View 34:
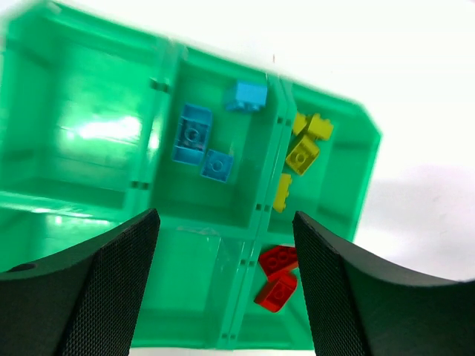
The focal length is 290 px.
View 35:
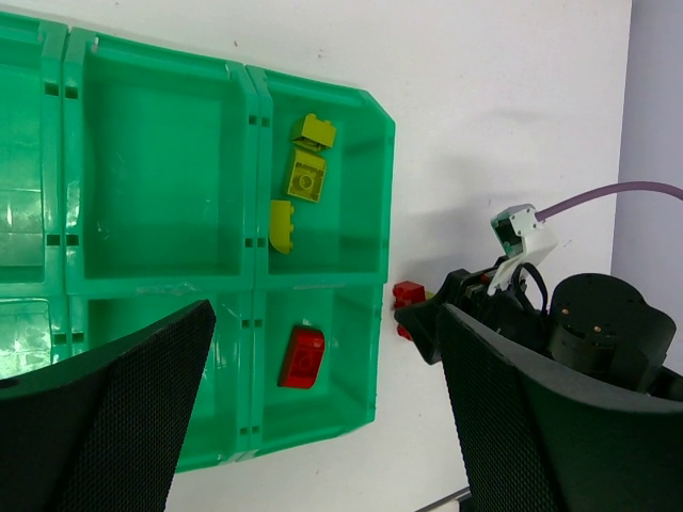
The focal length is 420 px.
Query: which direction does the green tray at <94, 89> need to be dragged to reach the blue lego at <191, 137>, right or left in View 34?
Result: right
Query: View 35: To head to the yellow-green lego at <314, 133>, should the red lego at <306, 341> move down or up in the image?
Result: up
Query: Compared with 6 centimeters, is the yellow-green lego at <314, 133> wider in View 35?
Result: no
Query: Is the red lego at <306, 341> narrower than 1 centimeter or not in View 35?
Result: no
